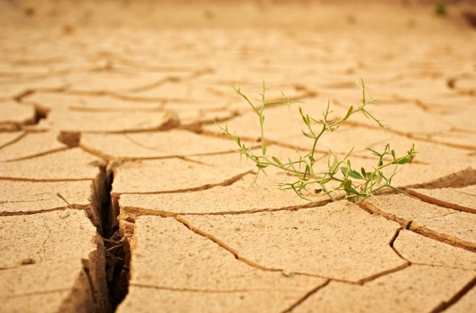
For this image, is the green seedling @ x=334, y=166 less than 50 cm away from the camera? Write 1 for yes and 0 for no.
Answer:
0
